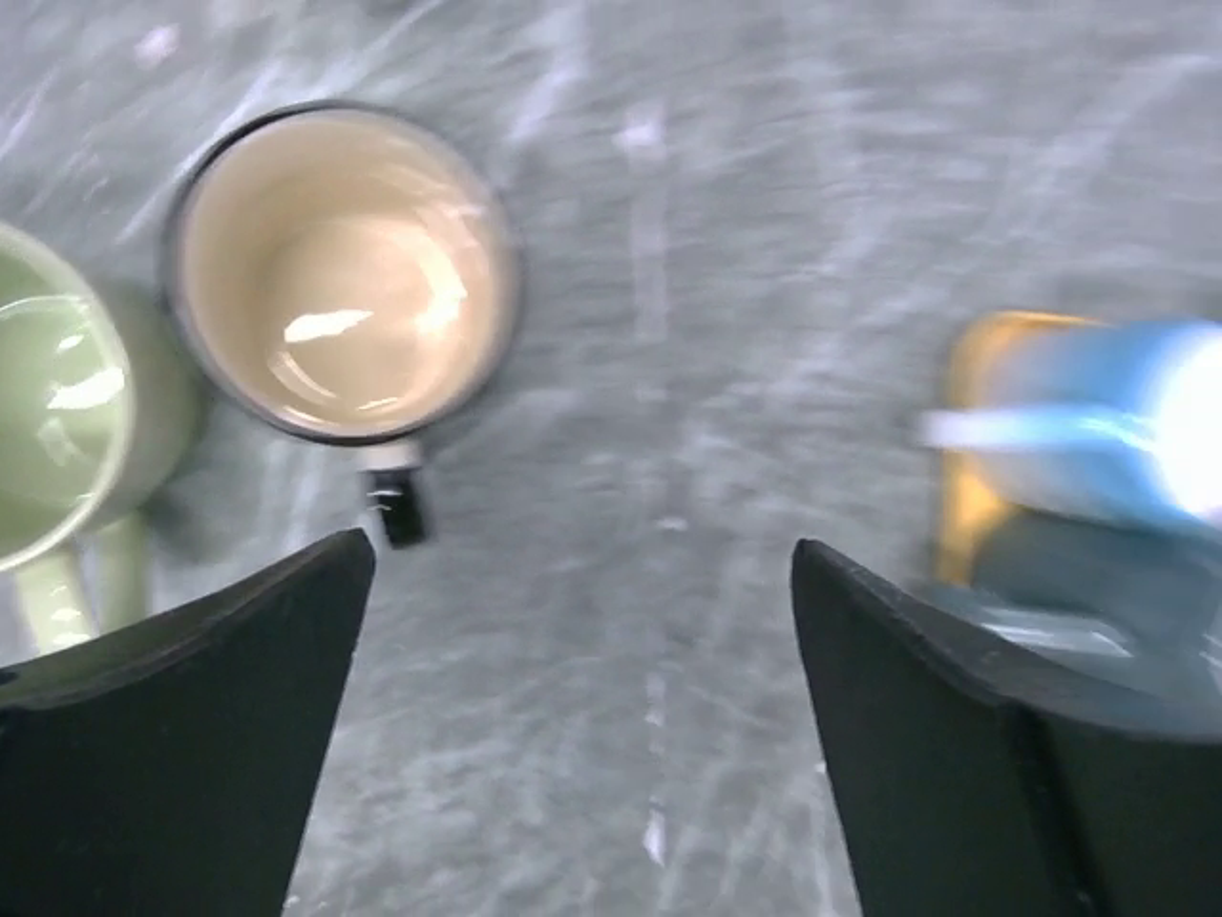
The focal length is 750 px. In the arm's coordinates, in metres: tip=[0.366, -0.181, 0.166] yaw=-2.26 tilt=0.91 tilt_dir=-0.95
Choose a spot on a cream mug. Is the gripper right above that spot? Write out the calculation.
Cream mug: pixel (346, 268)
Spot straight below the gripper: (474, 501)
Gap right in the picture ≈ -0.049 m
Gap up in the picture ≈ 0.086 m
Picture right, in the arm's axes = (cos(yaw), sin(yaw)) = (cos(-2.26), sin(-2.26)) = (-0.636, -0.772)
Picture up, in the arm's axes = (-sin(yaw), cos(yaw)) = (0.772, -0.636)
Move = gap right · picture right + gap up · picture up = -0.049 · (-0.636, -0.772) + 0.086 · (0.772, -0.636) = (0.098, -0.017) m
New position = tip + move = (0.366, -0.181) + (0.098, -0.017) = (0.464, -0.198) m
Length of the move = √(0.098² + (-0.017)²) = 0.099 m
Lined up (within 0.02 m)? 0.099 ≥ 0.02, so no
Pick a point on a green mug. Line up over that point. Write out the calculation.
Green mug: pixel (58, 423)
Spot straight below the gripper: (474, 501)
Gap right in the picture ≈ -0.142 m
Gap up in the picture ≈ 0.027 m
Picture right, in the arm's axes = (cos(yaw), sin(yaw)) = (cos(-2.26), sin(-2.26)) = (-0.636, -0.772)
Picture up, in the arm's axes = (-sin(yaw), cos(yaw)) = (0.772, -0.636)
Move = gap right · picture right + gap up · picture up = -0.142 · (-0.636, -0.772) + 0.027 · (0.772, -0.636) = (0.111, 0.092) m
New position = tip + move = (0.366, -0.181) + (0.111, 0.092) = (0.477, -0.089) m
Length of the move = √(0.111² + 0.092²) = 0.144 m
Lined up to begin with (within 0.02 m)? 0.144 ≥ 0.02, so no
